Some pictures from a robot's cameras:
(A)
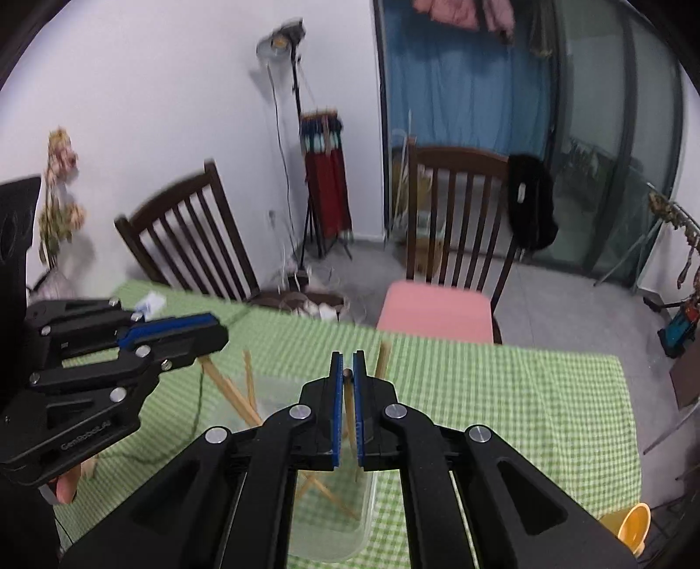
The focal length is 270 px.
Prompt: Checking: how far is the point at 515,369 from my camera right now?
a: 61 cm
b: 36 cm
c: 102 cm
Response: b

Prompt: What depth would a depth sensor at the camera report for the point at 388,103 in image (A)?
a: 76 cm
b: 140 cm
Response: b

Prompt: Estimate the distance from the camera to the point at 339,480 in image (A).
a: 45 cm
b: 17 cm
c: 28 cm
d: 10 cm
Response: c

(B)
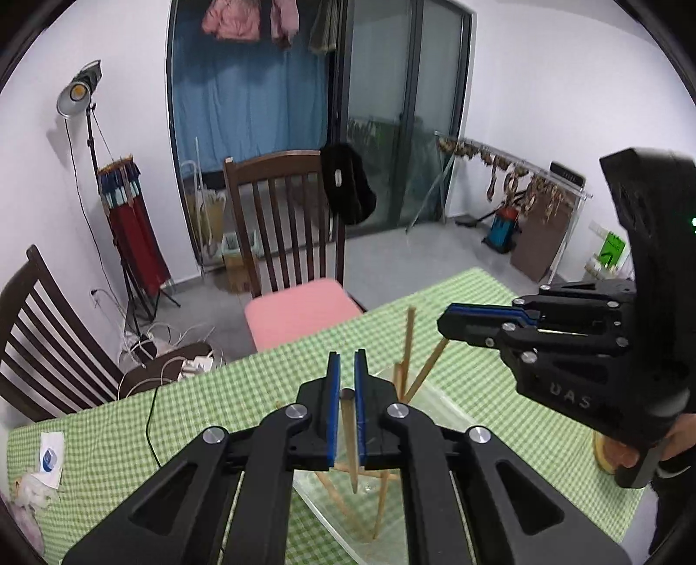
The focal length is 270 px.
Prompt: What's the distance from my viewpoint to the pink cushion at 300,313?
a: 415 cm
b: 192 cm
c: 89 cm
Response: c

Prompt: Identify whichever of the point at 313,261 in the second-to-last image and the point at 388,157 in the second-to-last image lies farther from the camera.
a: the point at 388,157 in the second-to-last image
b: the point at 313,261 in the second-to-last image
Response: b

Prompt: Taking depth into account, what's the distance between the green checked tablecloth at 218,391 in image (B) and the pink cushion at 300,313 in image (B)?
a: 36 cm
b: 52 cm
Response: b

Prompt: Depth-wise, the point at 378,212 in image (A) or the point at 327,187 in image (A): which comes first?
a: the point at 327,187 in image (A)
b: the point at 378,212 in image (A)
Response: a

